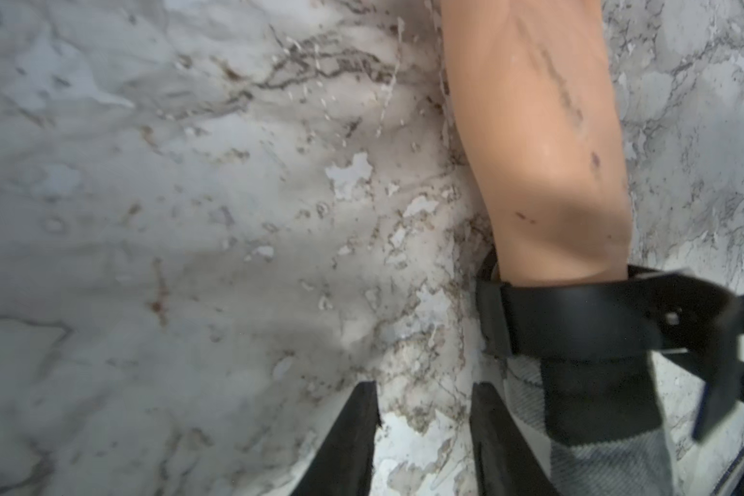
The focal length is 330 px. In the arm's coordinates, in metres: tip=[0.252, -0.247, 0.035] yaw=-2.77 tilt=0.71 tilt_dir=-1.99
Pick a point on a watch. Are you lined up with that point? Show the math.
Watch: at (576, 325)
Where the gripper would land if lowered vertically: (388, 365)
Error right in the image ≈ 0.037 m
Error up in the image ≈ 0.020 m
Image right, in the arm's axes = (cos(yaw), sin(yaw)) = (cos(-2.77), sin(-2.77)) = (-0.932, -0.363)
Image up, in the arm's axes = (-sin(yaw), cos(yaw)) = (0.363, -0.932)
Move = error right * image right + error up * image up = 0.037 * (-0.932, -0.363) + 0.020 * (0.363, -0.932) = (-0.027, -0.032) m
New position = tip + move = (0.252, -0.247) + (-0.027, -0.032) = (0.225, -0.279) m
Length of the move = sqrt((-0.027)^2 + (-0.032)^2) = 0.042 m
Lined up (within 0.02 m)? 0.042 >= 0.02, so no
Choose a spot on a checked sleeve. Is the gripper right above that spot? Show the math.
Checked sleeve: at (607, 447)
Where the gripper would land if lowered vertically: (388, 365)
Error right in the image ≈ 0.045 m
Error up in the image ≈ -0.013 m
Image right, in the arm's axes = (cos(yaw), sin(yaw)) = (cos(-2.77), sin(-2.77)) = (-0.932, -0.363)
Image up, in the arm's axes = (-sin(yaw), cos(yaw)) = (0.363, -0.932)
Move = error right * image right + error up * image up = 0.045 * (-0.932, -0.363) + (-0.013) * (0.363, -0.932) = (-0.047, -0.004) m
New position = tip + move = (0.252, -0.247) + (-0.047, -0.004) = (0.205, -0.251) m
Length of the move = sqrt((-0.047)^2 + (-0.004)^2) = 0.047 m
Lined up (within 0.02 m)? 0.047 >= 0.02, so no
